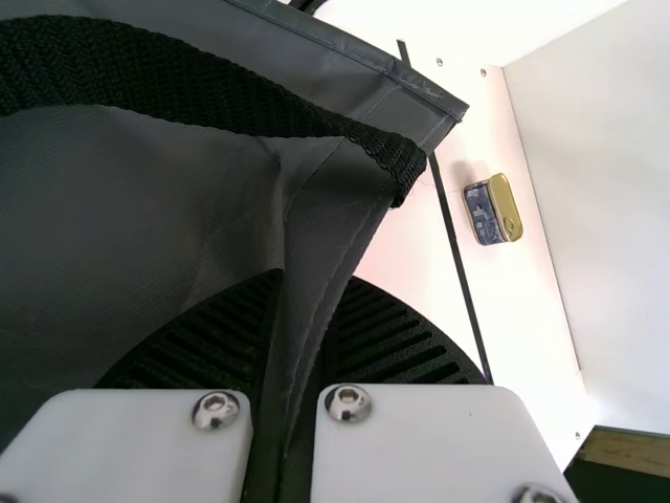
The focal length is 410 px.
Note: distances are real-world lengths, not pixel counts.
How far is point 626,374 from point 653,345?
0.070m

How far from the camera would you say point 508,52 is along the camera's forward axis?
27.14 inches

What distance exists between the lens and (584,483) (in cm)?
193.4

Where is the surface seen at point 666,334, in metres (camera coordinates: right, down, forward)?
(0.516, 0.140, 0.630)

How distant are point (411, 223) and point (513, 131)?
1.205 ft

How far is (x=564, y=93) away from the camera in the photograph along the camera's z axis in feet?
2.233

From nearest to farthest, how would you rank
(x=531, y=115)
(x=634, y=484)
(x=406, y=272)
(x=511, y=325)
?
(x=406, y=272) < (x=511, y=325) < (x=531, y=115) < (x=634, y=484)

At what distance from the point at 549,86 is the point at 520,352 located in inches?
17.80

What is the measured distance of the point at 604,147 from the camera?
64.9 cm

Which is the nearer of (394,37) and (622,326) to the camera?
(394,37)

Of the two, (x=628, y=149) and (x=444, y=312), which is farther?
(x=628, y=149)

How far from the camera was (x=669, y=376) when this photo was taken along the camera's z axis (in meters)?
0.637

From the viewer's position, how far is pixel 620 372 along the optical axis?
685 millimetres

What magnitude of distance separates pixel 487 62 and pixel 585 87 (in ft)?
0.534

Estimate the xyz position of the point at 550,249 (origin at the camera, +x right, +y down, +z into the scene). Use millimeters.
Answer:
(388, 9, 733)

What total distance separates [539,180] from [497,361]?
0.351m

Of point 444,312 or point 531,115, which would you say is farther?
point 531,115

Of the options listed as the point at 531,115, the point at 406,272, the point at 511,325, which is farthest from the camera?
the point at 531,115

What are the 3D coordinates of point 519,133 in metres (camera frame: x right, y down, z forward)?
(0.336, -0.203, 0.739)

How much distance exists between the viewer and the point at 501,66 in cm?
73.9

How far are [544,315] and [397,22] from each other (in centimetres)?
51.0

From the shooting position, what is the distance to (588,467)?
2.057m

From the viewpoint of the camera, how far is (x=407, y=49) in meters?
0.558
